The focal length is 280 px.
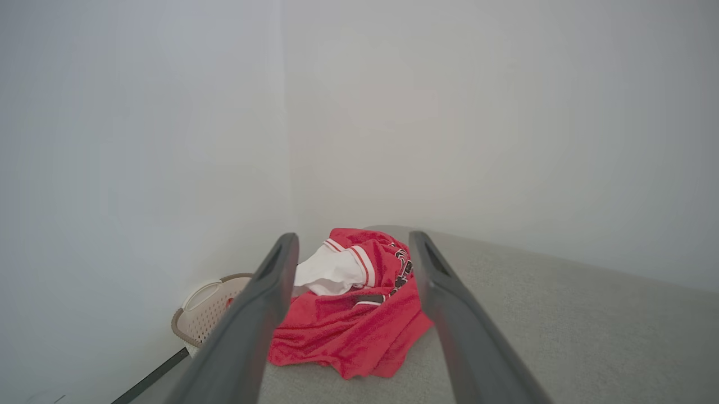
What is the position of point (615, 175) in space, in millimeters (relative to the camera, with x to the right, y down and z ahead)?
(513, -35, 531)

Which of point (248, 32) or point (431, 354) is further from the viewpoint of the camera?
point (248, 32)

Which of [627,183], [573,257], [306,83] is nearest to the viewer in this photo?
[573,257]

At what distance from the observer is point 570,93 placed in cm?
51.0

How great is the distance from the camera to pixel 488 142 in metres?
0.600

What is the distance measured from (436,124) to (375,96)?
0.520ft

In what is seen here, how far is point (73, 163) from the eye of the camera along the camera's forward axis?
1.397 ft

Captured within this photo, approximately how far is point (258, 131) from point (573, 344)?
29.44 inches

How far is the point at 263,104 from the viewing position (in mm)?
731

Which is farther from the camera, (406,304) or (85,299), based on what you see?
(85,299)

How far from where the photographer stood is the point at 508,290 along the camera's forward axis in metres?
0.334

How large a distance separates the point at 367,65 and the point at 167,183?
0.505m

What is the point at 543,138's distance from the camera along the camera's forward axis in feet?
1.825

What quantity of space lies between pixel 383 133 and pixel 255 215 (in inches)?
17.07

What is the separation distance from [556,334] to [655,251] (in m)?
0.282

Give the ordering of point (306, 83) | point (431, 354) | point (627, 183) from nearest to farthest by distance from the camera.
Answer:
point (431, 354) → point (627, 183) → point (306, 83)

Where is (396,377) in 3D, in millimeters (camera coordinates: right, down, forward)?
(36, 174, 256)

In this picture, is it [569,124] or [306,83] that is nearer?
[569,124]

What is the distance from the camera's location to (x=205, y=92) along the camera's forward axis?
593 millimetres

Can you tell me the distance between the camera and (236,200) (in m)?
0.727

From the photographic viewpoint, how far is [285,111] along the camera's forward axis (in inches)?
30.86

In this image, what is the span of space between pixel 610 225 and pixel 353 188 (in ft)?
1.957

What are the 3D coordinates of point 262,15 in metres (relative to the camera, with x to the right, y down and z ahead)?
(-0.233, -0.434, 0.661)
